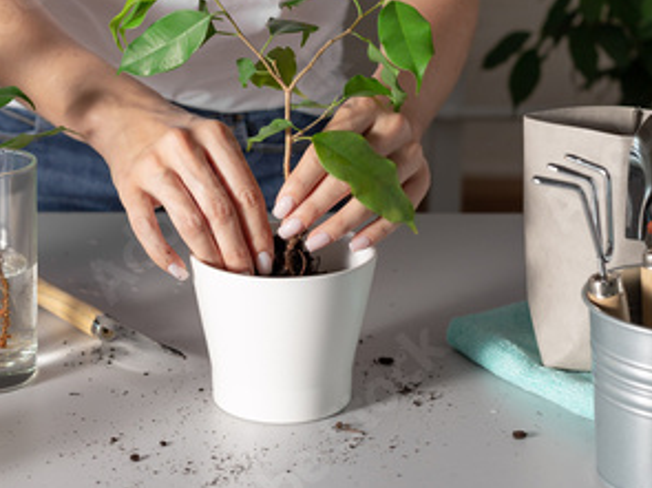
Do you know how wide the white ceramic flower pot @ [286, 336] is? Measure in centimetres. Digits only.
12
